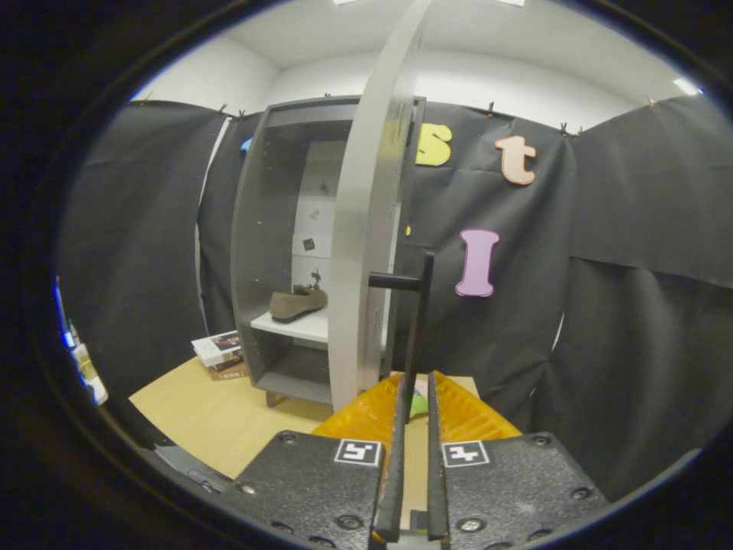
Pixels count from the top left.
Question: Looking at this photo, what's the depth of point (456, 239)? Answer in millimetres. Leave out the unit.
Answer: 422

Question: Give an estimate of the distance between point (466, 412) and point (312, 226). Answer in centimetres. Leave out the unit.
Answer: 30.4

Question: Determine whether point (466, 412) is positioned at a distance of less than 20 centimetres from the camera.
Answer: yes

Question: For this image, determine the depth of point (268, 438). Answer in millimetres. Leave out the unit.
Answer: 246

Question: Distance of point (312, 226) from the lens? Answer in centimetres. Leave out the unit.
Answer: 32.6

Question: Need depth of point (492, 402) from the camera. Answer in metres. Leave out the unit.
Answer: 0.430

